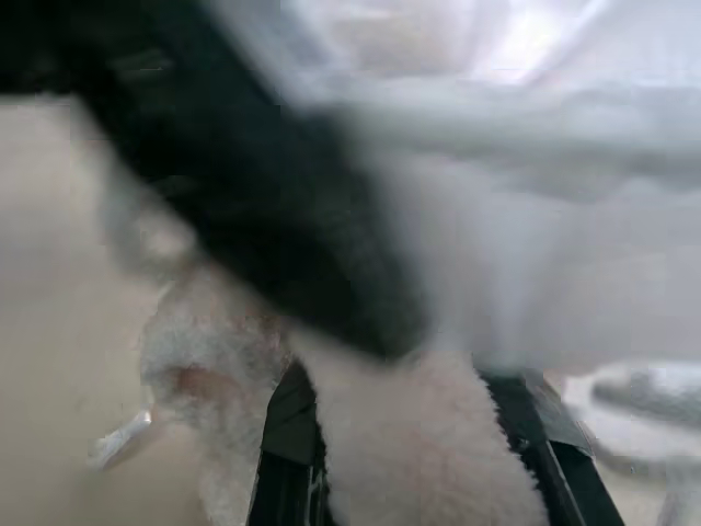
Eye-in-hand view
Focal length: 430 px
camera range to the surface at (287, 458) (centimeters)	6.0
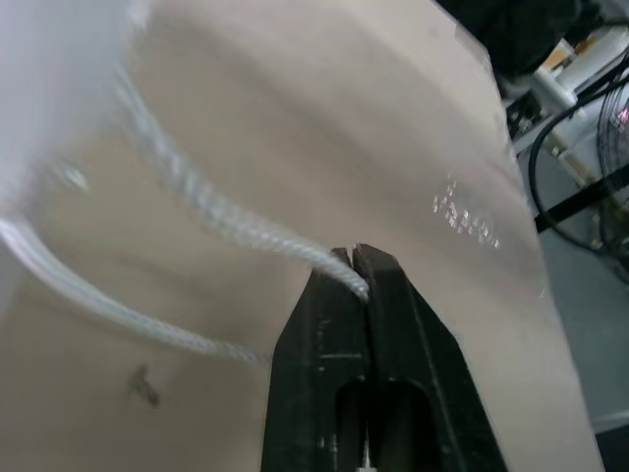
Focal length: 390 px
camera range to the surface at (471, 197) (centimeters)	23.1
